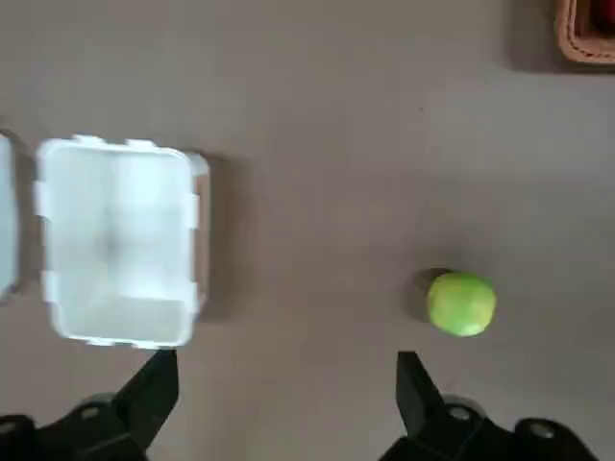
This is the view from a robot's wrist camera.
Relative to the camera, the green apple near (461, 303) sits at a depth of 45 centimetres.
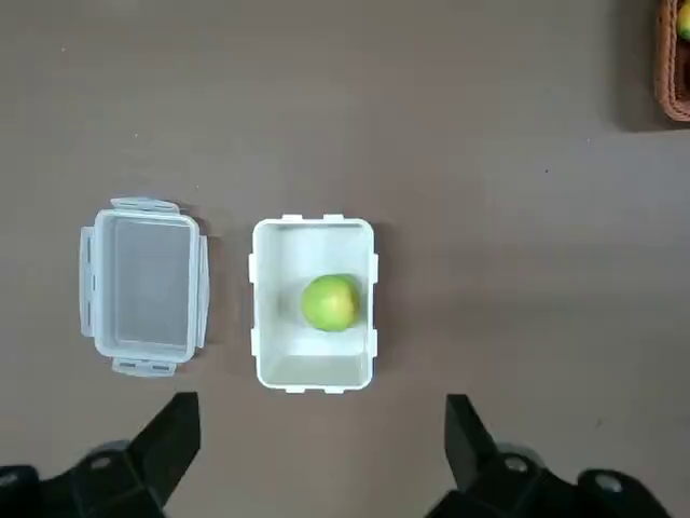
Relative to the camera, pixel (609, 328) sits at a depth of 63 centimetres.
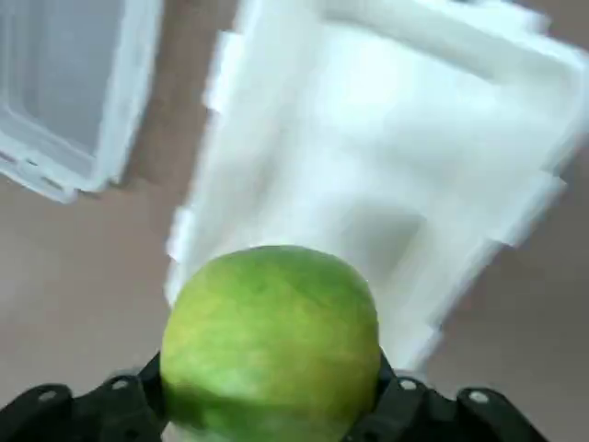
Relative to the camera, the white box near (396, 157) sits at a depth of 26 centimetres.
